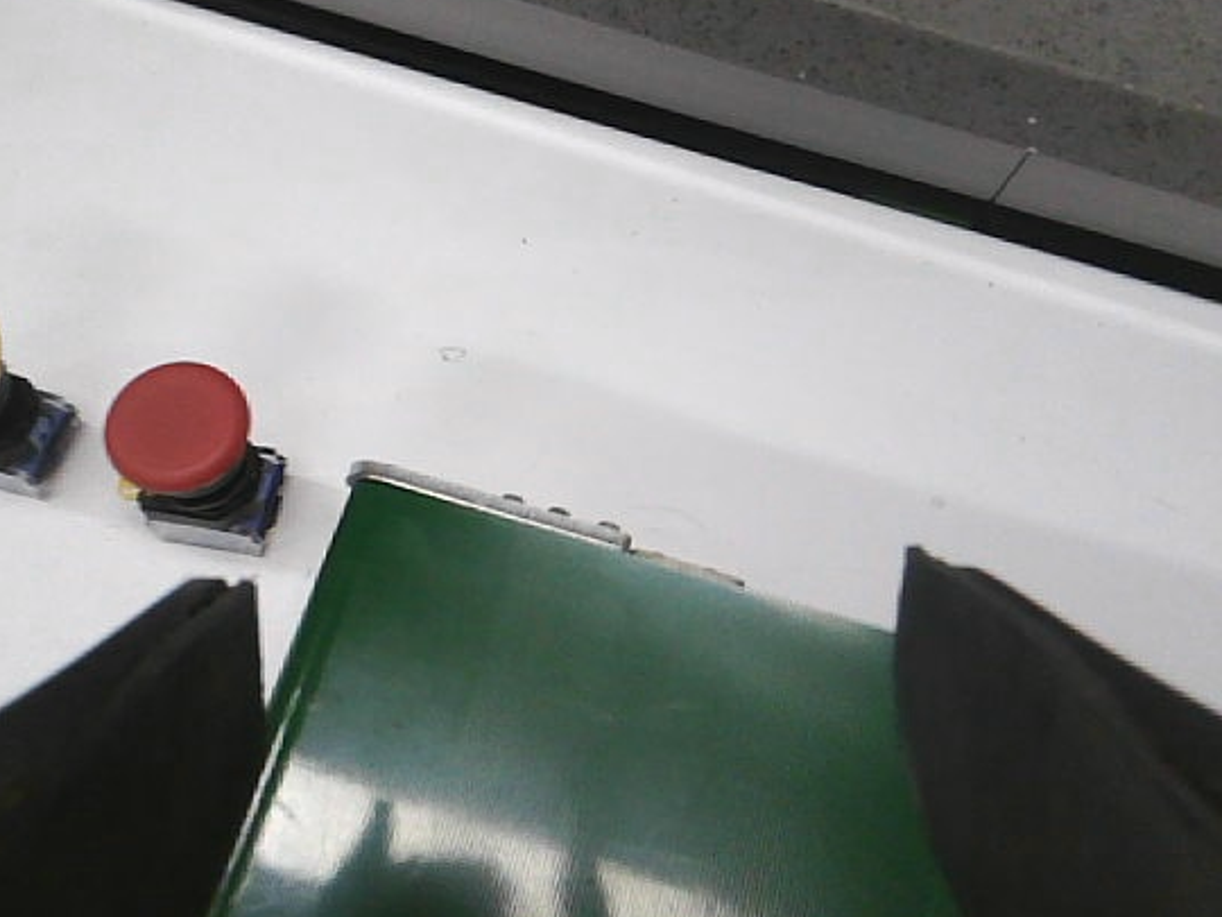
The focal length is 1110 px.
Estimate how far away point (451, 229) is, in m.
0.424
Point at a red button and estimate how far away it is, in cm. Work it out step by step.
Position in the image: (177, 424)
Opposite edges: (107, 427), (247, 427)
Size in the image = 247 − 107 = 140 px
Real size ≈ 3.6 cm
Depth = focal length × real size ÷ size in the image = 1110 × 3.6 ÷ 140 = 28.5 cm
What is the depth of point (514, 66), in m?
0.448
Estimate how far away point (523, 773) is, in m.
0.281
